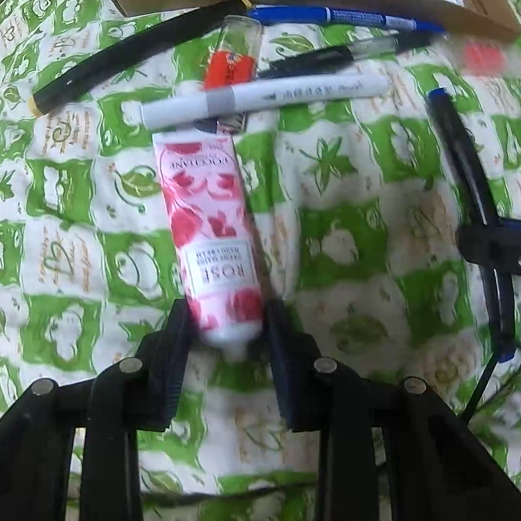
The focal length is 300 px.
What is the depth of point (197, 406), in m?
0.104
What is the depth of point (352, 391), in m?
0.066
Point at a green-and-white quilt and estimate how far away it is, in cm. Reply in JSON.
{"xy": [63, 267], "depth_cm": 12.7}
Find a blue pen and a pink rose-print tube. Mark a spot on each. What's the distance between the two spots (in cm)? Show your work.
Blue pen: pixel (267, 14), depth: about 14.6 cm
Pink rose-print tube: pixel (196, 165), depth: about 12.7 cm
Difference across the image: about 10.7 cm
Depth difference = 14.6 - 12.7 = 1.9 cm
Total distance = sqrt(difference across the image^2 + depth difference^2) = sqrt(10.7^2 + 1.9^2) = 10.9 cm
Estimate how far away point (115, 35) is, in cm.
15.8
